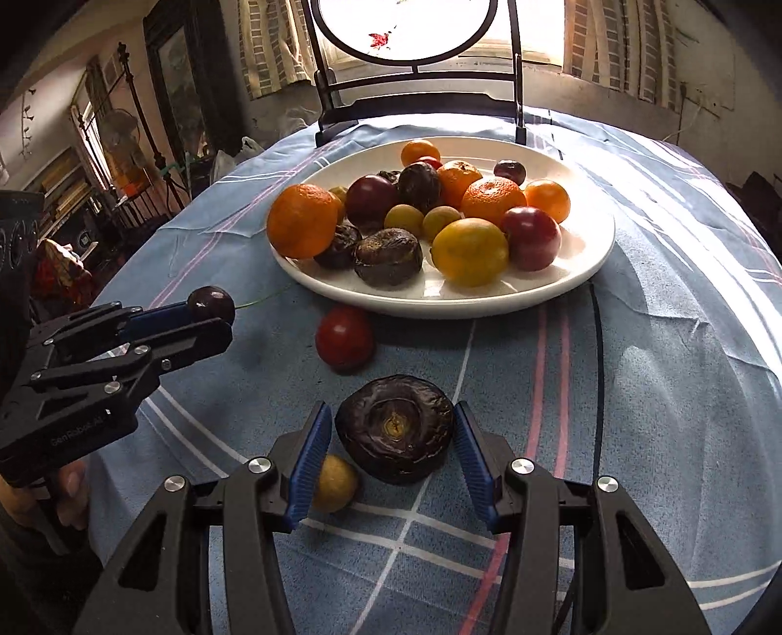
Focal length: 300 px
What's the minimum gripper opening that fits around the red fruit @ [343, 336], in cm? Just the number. 2.8
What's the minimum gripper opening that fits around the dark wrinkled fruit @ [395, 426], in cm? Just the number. 4.3
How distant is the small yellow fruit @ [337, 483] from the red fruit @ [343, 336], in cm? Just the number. 6.6
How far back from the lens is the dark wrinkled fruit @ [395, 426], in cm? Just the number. 10.7
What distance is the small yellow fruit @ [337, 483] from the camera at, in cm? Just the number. 10.2
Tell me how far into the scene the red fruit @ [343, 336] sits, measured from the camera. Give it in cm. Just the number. 13.8
